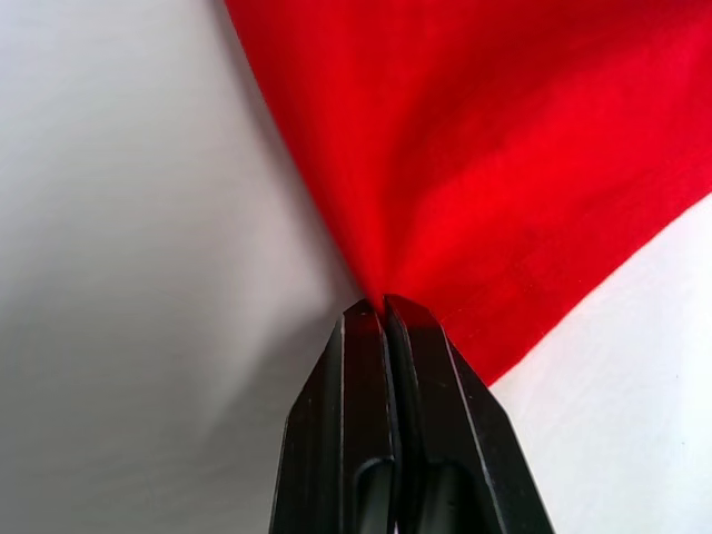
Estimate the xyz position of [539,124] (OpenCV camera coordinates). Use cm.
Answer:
(4.8, -3.7, 11.4)

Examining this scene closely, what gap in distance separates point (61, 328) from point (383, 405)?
5.6 cm

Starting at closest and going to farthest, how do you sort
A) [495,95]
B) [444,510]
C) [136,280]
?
[444,510]
[136,280]
[495,95]

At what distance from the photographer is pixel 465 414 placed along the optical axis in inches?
2.45

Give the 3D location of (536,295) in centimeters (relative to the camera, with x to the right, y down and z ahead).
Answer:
(4.6, 0.8, 11.0)

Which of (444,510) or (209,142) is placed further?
(209,142)

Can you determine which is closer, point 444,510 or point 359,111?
point 444,510

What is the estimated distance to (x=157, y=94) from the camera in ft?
0.28

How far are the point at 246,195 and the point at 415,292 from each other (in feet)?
0.13

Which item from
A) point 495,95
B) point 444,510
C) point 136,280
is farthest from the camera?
point 495,95

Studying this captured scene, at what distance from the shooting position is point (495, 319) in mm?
104

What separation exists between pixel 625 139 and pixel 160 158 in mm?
128

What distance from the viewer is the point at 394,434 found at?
60mm

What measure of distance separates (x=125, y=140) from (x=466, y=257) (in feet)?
0.25

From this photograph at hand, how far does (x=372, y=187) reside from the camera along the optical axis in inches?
3.59

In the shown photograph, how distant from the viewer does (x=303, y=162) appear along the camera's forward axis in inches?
3.40

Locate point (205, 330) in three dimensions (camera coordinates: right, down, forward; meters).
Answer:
(-0.029, 0.013, 0.082)

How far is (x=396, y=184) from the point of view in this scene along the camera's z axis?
9.4 centimetres

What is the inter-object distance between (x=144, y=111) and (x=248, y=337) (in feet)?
0.16

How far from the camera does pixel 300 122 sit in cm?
8.5

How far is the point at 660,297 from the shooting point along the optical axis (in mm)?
143

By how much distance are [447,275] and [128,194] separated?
6.7 cm
